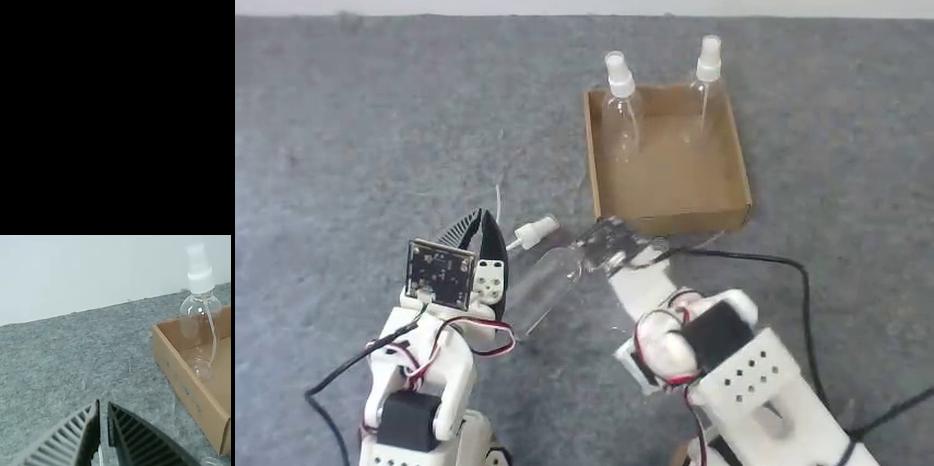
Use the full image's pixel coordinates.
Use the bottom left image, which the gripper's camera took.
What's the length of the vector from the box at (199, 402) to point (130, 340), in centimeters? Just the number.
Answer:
17.0
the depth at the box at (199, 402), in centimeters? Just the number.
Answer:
25.6
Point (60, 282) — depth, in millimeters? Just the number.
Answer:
457
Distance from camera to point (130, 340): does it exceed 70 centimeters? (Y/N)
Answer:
N
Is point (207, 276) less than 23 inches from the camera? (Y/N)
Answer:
Y
